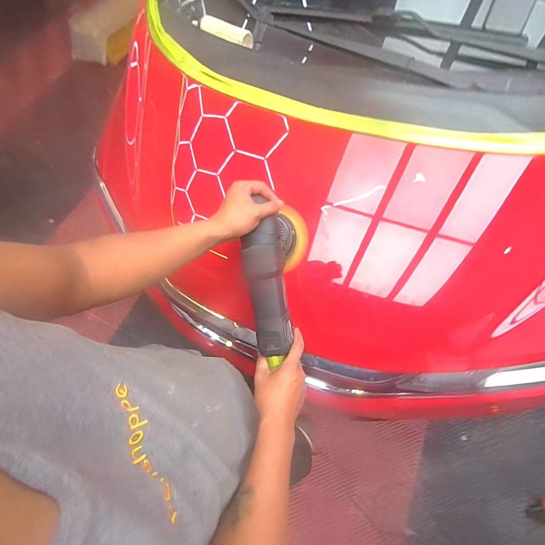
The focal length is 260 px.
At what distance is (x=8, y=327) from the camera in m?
0.206

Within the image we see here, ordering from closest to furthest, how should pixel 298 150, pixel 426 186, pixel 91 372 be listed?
pixel 91 372
pixel 426 186
pixel 298 150

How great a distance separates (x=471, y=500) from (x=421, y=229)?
115.6cm

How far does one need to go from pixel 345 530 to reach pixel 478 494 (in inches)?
22.24

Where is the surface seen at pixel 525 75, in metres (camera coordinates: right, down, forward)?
(0.569, -0.443, 0.582)

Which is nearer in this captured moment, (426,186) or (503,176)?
(503,176)

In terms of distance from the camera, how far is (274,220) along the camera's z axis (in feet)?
1.561

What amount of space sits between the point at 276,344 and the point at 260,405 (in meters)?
0.101

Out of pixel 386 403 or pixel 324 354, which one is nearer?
pixel 324 354

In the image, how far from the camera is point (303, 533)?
104.8cm

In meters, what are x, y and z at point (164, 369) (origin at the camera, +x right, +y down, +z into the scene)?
(-0.144, 0.130, 0.348)

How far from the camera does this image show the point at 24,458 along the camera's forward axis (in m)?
0.163

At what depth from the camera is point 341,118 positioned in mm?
569

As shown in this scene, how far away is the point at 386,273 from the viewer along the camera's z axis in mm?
1298

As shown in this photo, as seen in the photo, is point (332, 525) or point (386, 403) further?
point (332, 525)

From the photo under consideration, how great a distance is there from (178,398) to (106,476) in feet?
0.439

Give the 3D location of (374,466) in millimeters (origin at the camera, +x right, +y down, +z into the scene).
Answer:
(438, 834, 1112)

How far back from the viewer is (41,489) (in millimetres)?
162

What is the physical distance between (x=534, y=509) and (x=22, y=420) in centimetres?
172.8

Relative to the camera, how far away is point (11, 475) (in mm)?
157

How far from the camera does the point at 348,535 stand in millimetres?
1034

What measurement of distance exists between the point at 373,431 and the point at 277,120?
1.637 m

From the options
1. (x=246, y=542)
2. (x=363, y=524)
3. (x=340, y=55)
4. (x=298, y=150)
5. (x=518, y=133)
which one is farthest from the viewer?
(x=298, y=150)
